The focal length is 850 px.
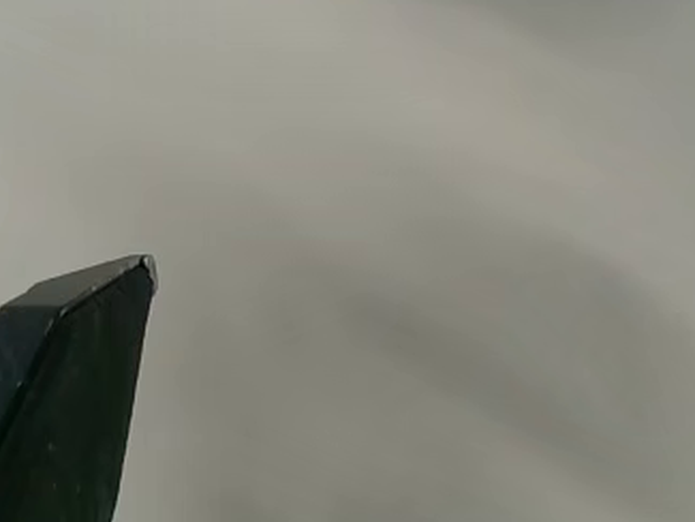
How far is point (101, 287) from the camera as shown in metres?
0.086

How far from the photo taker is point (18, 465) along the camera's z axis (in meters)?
0.065

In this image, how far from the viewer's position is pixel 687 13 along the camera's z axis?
0.606ft

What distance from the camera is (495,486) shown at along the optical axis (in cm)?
13.0

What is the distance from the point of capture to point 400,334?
153 mm

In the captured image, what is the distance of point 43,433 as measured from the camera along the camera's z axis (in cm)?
6.9

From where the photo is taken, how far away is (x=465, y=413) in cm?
14.1

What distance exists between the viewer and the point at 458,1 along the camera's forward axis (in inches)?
7.85
